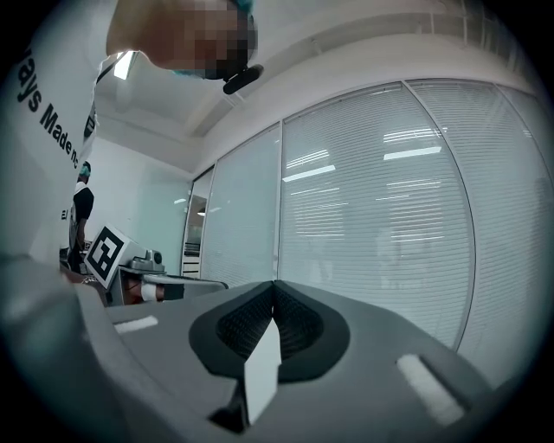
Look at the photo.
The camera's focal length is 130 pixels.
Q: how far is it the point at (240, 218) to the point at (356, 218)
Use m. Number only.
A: 1.126
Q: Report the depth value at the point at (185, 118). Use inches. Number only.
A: 93.4
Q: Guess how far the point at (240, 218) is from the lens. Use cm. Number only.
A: 141.9
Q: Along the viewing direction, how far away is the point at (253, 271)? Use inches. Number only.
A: 46.5
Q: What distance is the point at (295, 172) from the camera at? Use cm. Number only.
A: 112.6
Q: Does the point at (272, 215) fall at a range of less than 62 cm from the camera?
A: no
